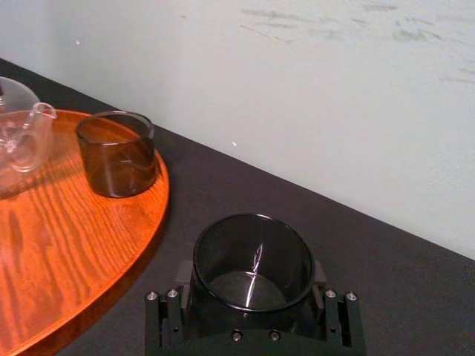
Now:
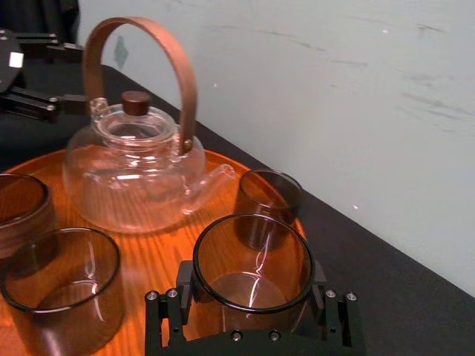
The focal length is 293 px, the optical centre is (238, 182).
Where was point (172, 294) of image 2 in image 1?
on the gripper
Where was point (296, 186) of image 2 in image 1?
[143, 121]
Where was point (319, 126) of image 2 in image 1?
[181, 65]
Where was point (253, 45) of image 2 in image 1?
out of view
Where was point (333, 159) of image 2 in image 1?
[202, 97]
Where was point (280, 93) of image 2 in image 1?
[138, 37]
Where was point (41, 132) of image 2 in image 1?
out of view
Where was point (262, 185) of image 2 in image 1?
[114, 128]
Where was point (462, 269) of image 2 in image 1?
[330, 180]
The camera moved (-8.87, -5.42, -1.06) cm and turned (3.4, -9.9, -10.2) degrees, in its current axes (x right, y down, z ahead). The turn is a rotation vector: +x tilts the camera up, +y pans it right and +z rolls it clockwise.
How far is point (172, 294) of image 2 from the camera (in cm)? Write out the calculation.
In image 1: it moves with the camera, so can't triangulate
Estimated depth: about 15.1 cm
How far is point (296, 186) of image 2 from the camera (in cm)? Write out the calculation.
In image 1: (143, 121)
Lens distortion: small
With the camera's turn undone = (143, 121) rotated by (-3.4, 9.9, 10.2) degrees = (207, 130)
Disparity in x = 207 - 296 = -89 px
Pixels from centre = 207 - 238 = -31 px
Depth = (focal length * move right - pixels from centre * move ahead) / disparity = (293 * (-8.87) - (-31) * (-1.06)) / (-89) = (-2598.91 - 32.86) / (-89) = -2631.77 / (-89) = 29.6 cm
